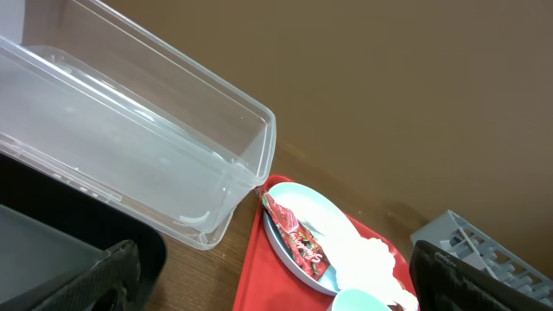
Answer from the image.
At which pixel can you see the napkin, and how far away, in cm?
x=367, y=260, 36.7 centimeters
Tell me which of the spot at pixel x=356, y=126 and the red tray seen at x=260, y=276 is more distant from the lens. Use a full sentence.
Comparing the red tray seen at x=260, y=276 and the spot at pixel x=356, y=126, the more distant object is the spot at pixel x=356, y=126.
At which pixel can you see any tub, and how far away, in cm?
x=130, y=155, 24.5 centimeters
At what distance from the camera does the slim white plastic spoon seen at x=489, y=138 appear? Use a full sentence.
I can't tell, because I don't see any slim white plastic spoon.
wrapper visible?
Yes.
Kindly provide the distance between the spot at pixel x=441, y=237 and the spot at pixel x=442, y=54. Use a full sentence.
The segment joining the spot at pixel x=441, y=237 and the spot at pixel x=442, y=54 has a length of 35.6 centimeters.
